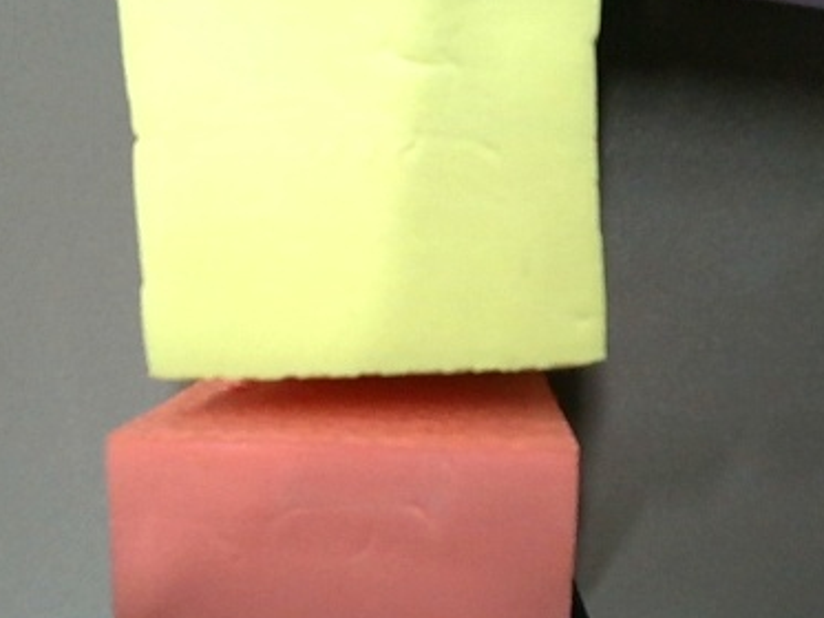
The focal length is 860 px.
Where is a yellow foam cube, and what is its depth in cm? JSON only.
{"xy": [370, 109], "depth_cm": 10.3}
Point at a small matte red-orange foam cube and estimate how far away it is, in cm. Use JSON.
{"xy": [339, 605], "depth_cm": 10.7}
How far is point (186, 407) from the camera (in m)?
0.120
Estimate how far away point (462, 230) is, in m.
0.103
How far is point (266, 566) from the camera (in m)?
0.107
